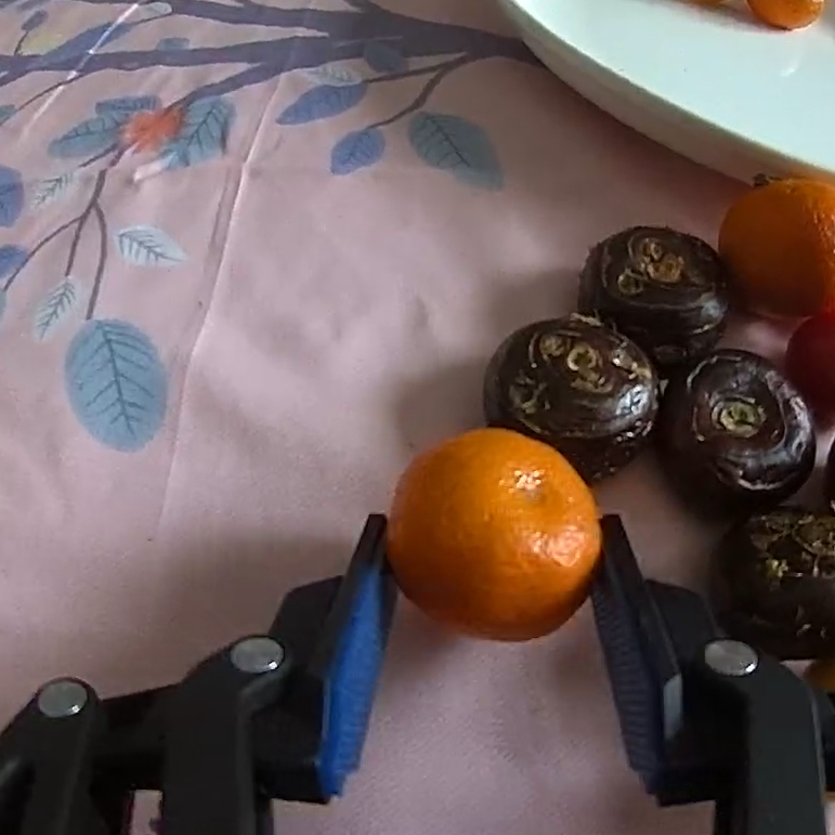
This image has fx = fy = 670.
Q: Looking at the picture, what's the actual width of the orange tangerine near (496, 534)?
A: 0.035 m.
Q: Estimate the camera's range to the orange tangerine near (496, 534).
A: 0.098 m.
